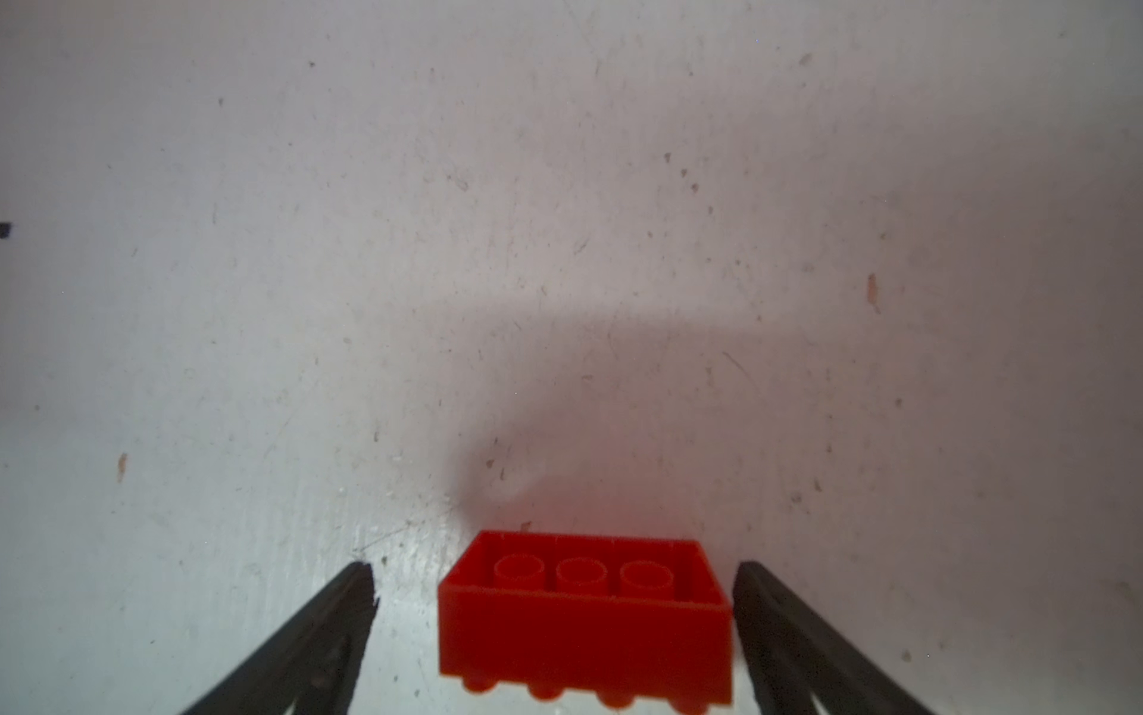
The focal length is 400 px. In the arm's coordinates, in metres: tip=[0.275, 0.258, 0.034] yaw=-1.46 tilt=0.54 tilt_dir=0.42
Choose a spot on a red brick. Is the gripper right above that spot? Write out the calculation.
Red brick: at (584, 618)
Where the gripper would land: (544, 584)
Offset right in the image: about 0.011 m
Offset up in the image: about -0.003 m
Image right, in the arm's axes = (cos(yaw), sin(yaw)) = (cos(-1.46), sin(-1.46)) = (0.111, -0.994)
Image up, in the arm's axes = (-sin(yaw), cos(yaw)) = (0.994, 0.111)
Move = offset right * image right + offset up * image up = 0.011 * (0.111, -0.994) + (-0.003) * (0.994, 0.111) = (-0.002, -0.011) m
Goal = tip + move = (0.275, 0.258) + (-0.002, -0.011) = (0.273, 0.247) m
Length of the move = sqrt((-0.002)^2 + (-0.011)^2) = 0.011 m
Lined up (within 0.02 m)? 0.011 < 0.02, so yes
